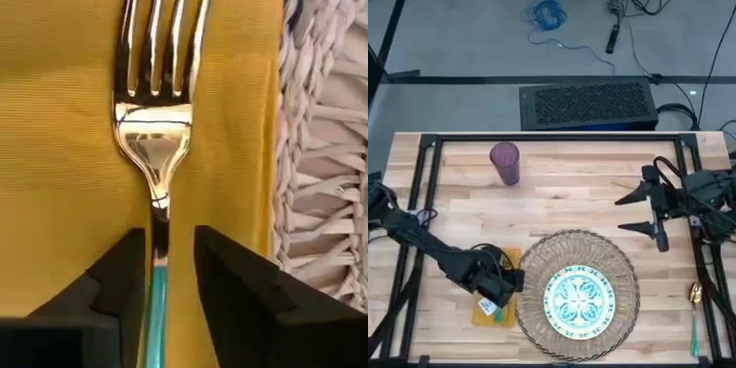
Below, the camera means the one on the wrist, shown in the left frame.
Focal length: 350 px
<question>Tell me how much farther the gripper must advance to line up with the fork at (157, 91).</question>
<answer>0.3 in</answer>
